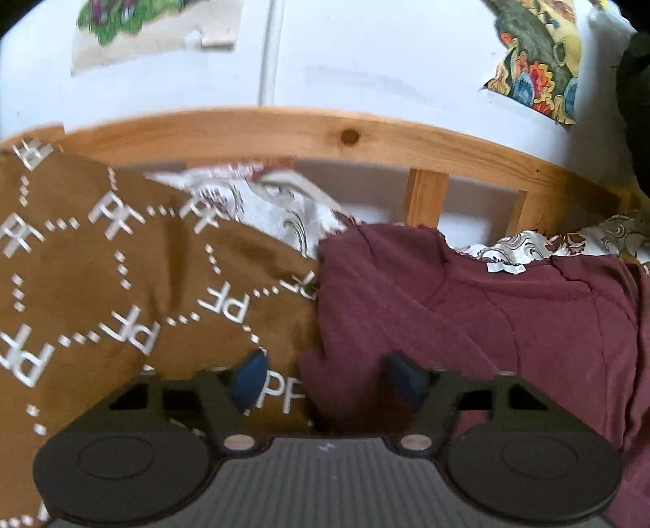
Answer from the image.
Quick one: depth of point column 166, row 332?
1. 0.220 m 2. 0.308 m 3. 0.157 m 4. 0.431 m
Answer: 3.
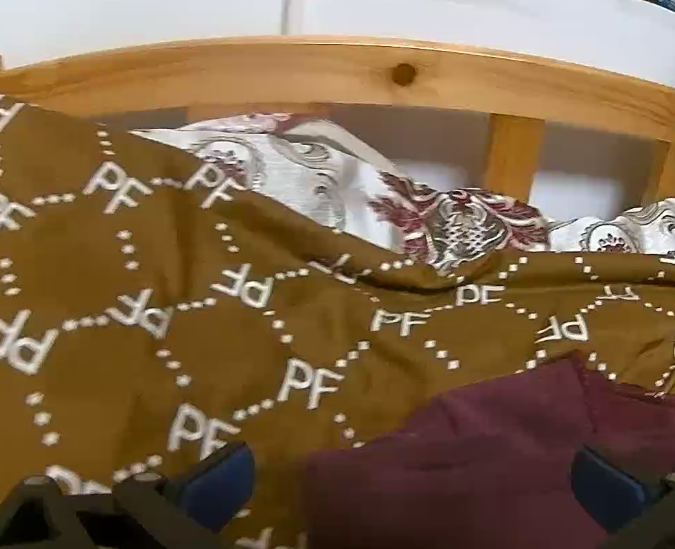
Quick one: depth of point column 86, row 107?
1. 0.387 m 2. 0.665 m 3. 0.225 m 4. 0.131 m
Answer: 1.
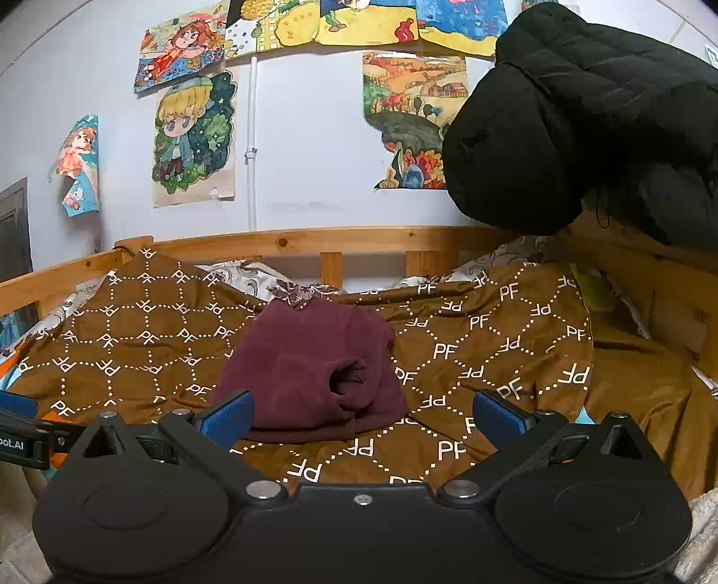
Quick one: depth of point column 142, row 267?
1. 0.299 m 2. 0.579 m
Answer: 2.
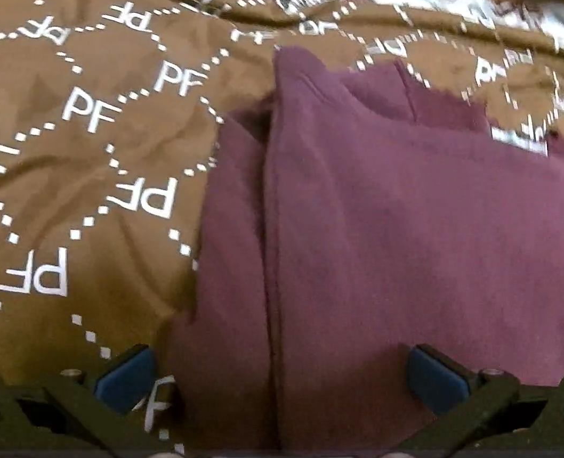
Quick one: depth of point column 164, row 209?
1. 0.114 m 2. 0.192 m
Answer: 2.
